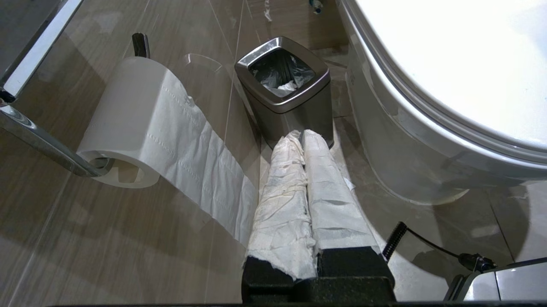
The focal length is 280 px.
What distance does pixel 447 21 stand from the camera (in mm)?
405

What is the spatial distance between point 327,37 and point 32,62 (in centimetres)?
106.0

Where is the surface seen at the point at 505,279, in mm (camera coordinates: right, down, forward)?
(326, 173, 391)

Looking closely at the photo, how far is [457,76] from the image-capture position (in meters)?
0.352

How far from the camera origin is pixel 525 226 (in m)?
0.624

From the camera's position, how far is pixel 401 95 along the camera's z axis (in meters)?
0.399

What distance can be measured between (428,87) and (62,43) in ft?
1.320

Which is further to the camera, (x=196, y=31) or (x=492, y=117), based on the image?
(x=196, y=31)

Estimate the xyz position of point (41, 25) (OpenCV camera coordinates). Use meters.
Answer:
(-0.108, -0.061, 0.127)

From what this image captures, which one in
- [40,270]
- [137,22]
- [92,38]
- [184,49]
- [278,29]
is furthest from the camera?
[278,29]

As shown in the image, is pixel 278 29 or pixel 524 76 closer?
pixel 524 76

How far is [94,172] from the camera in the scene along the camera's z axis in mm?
191

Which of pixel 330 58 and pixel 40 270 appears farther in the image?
pixel 330 58

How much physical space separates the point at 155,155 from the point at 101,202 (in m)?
0.103

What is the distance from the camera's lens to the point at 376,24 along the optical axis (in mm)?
440

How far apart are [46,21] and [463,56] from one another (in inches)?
17.07

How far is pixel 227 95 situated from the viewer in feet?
2.195

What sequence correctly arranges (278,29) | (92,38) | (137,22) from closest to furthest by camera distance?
1. (92,38)
2. (137,22)
3. (278,29)

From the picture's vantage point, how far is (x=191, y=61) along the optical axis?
0.496 metres

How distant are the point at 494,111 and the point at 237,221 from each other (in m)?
0.343

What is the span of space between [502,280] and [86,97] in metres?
0.571

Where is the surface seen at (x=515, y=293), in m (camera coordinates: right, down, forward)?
(0.331, 0.187, 0.382)

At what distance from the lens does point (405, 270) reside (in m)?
0.645
